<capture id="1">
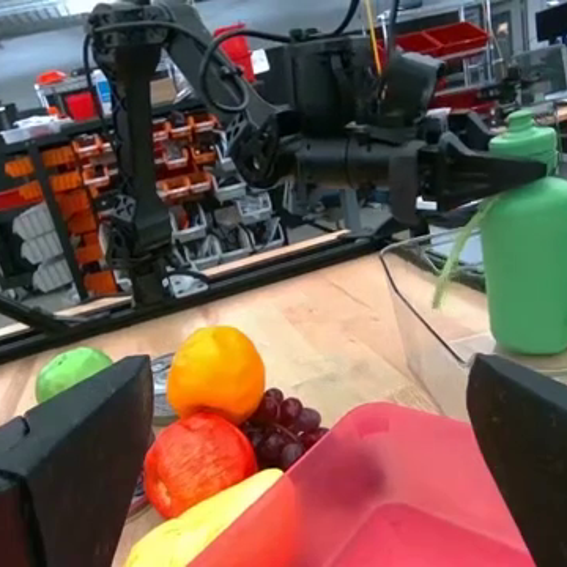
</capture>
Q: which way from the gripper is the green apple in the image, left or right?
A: left
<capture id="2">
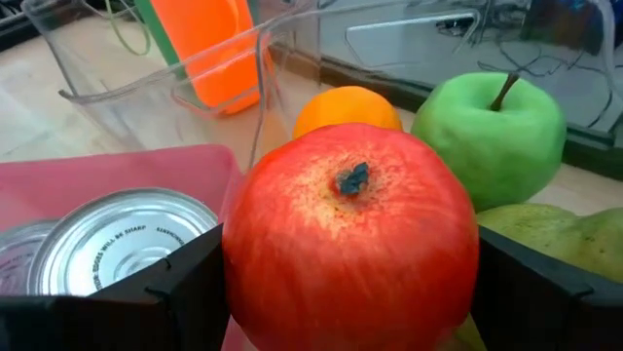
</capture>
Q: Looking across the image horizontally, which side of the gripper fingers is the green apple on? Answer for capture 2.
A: right
